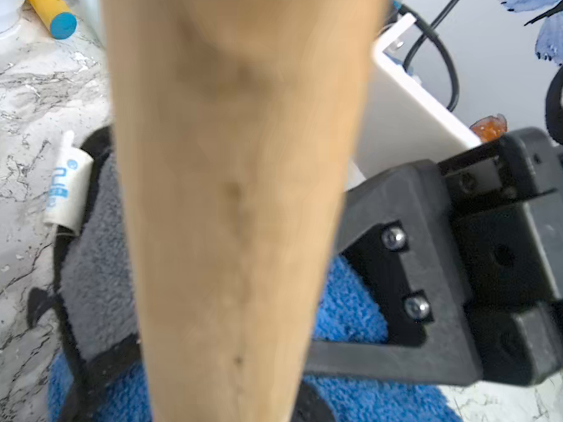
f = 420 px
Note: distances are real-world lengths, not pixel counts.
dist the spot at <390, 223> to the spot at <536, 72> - 0.522 m.
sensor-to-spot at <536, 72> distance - 0.558 m.
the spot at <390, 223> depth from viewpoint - 0.133 m.
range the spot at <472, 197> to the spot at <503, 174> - 0.011 m.
